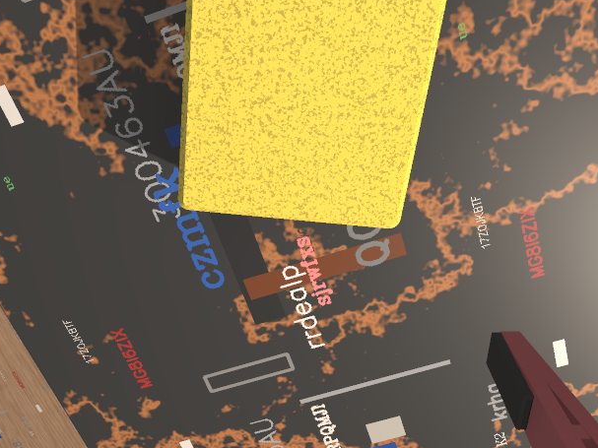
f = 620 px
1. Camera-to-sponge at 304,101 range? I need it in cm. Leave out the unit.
18.8
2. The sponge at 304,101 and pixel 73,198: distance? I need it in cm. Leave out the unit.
10.4
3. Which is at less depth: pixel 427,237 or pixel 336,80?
pixel 336,80
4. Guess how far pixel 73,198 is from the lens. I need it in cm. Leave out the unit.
23.4
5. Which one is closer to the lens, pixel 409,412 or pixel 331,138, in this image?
pixel 331,138
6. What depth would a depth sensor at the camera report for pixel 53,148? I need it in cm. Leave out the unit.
22.6
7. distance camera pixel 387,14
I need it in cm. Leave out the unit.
17.9
